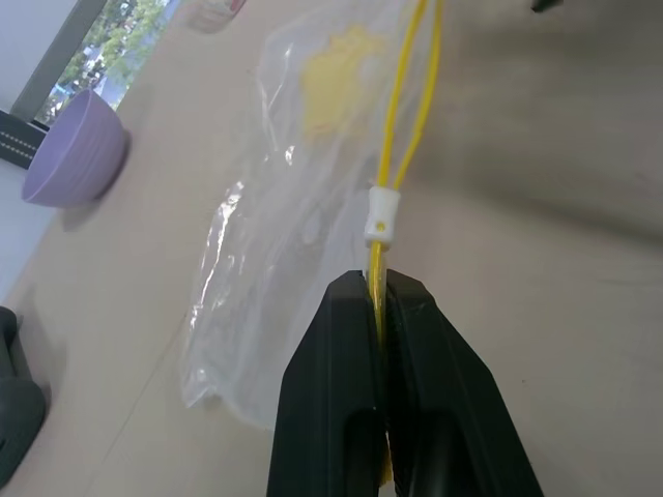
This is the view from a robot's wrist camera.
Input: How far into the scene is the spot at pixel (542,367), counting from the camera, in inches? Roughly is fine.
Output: 4
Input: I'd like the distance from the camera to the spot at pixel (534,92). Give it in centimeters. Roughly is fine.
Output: 13
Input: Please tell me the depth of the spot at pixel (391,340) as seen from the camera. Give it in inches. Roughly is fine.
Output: 3
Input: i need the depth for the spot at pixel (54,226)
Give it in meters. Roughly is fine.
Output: 0.48
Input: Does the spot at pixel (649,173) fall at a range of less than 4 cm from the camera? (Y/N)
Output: N
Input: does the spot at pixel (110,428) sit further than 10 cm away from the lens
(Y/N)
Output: Y
